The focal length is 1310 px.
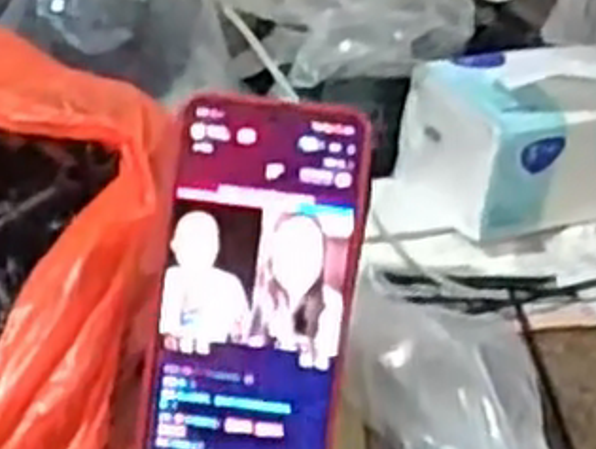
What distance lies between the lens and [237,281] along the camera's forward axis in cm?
52.4

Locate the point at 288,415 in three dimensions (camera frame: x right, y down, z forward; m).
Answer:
(-0.004, 0.077, 0.532)

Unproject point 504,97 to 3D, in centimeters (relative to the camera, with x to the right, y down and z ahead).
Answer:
(11.6, -7.2, 75.8)

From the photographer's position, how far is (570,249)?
0.806 m

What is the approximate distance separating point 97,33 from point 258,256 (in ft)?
0.853

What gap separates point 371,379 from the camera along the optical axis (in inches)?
23.54

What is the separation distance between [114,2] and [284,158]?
25.5 centimetres

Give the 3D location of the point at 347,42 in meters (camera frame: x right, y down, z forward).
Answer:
(0.029, -0.109, 0.794)

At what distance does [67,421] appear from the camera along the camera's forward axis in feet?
1.711

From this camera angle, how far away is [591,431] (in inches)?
28.19

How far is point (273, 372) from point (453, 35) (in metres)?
0.348

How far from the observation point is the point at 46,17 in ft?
2.425

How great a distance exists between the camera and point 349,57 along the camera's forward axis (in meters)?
0.795

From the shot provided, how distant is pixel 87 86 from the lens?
621mm

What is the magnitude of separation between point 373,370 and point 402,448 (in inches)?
1.57

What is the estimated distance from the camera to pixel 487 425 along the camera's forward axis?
60.9 cm

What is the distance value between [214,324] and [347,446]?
10.2 cm
